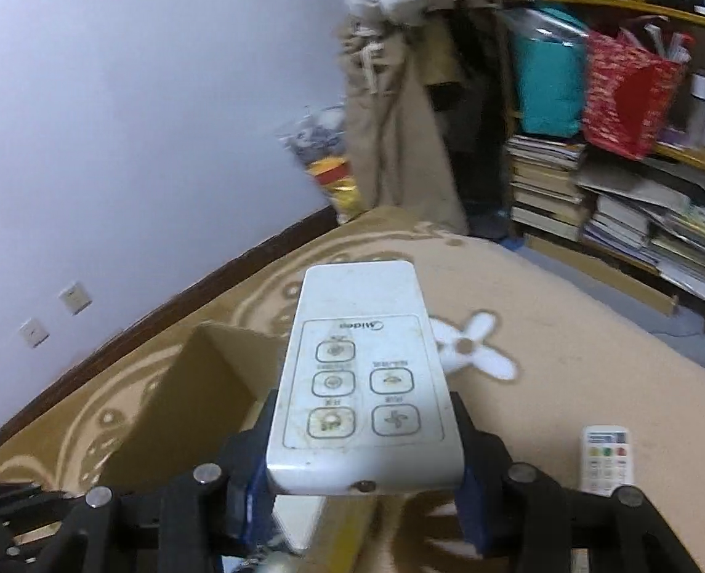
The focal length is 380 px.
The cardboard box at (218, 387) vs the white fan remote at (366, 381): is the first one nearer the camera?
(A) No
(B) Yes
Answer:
A
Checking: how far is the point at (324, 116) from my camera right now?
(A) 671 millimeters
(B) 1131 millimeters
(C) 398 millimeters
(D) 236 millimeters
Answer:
B
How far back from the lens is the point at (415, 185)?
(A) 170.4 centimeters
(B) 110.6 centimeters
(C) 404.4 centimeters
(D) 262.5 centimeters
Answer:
B
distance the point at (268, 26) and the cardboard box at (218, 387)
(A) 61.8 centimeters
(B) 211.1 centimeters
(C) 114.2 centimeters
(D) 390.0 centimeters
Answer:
C
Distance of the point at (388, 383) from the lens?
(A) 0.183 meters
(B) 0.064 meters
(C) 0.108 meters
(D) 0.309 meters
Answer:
C
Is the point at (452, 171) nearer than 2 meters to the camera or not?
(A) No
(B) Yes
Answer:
B
